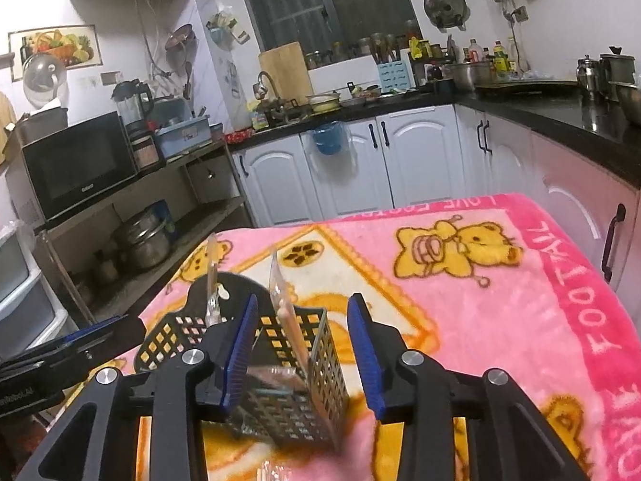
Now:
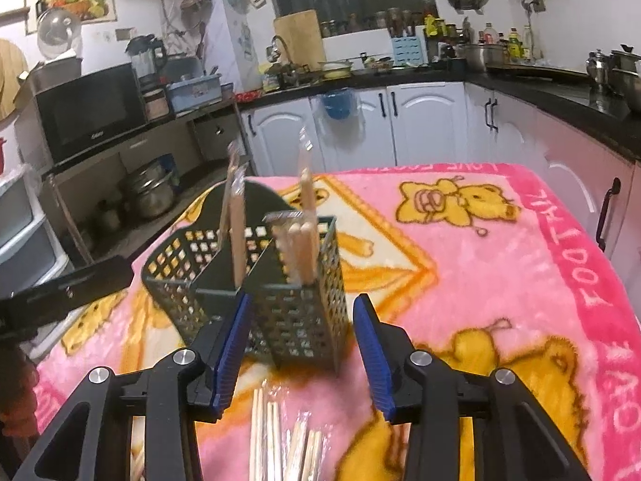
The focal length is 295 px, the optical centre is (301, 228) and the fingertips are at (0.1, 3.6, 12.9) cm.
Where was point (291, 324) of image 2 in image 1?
[288, 417]
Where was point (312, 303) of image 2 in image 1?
[306, 403]
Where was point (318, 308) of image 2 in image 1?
[312, 408]
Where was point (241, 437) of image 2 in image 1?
out of view
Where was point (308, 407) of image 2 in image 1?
out of view
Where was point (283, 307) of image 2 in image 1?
[278, 405]
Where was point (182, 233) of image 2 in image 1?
[172, 317]
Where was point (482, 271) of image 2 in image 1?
[485, 329]
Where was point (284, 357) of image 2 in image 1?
[284, 439]
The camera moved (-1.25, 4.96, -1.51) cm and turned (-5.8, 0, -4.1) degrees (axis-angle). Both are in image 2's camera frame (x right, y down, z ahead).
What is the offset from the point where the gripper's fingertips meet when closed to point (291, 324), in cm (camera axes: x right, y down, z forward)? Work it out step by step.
Match in image 1: (288, 417)
Lens distortion: too large to triangulate
Estimated depth ≈ 22.1 cm
Right of the camera ≈ -0.8 cm
Down from the camera ≈ 7.4 cm
From the fingertips = (right, down, depth) - fingertips = (-0.8, 7.4, 22.1) - (0.1, 3.6, 12.9) = (-0.9, 3.8, 9.2) cm
Would the fingertips close on that exact spot? no
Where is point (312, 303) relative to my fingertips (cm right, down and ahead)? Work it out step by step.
Match in image 1: (306, 403)
Lens distortion: too large to triangulate
Estimated depth ≈ 20.1 cm
Right of the camera = (x - centre x) · depth / focal length = (312 - 301) · 20.1 / 295 = 0.7 cm
Down from the camera = (y - centre y) · depth / focal length = (303 - 228) · 20.1 / 295 = 5.1 cm
From the fingertips = (right, down, depth) - fingertips = (0.7, 5.1, 20.1) - (0.1, 3.6, 12.9) = (0.6, 1.5, 7.2) cm
Would the fingertips close on that exact spot? no
